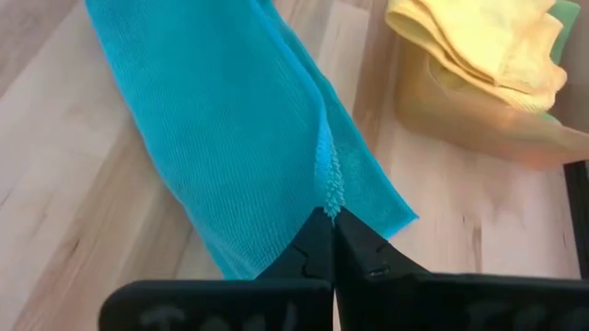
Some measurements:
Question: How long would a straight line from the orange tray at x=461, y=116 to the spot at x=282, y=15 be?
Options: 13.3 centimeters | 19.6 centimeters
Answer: 19.6 centimeters

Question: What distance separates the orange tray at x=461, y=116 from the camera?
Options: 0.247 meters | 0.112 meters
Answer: 0.247 meters

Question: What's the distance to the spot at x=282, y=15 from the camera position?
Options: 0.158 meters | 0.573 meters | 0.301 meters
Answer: 0.301 meters

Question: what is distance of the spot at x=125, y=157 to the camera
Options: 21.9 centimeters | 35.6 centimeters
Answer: 21.9 centimeters

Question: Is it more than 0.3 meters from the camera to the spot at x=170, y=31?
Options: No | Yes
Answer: No

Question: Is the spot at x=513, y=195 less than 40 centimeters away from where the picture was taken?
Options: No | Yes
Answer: Yes

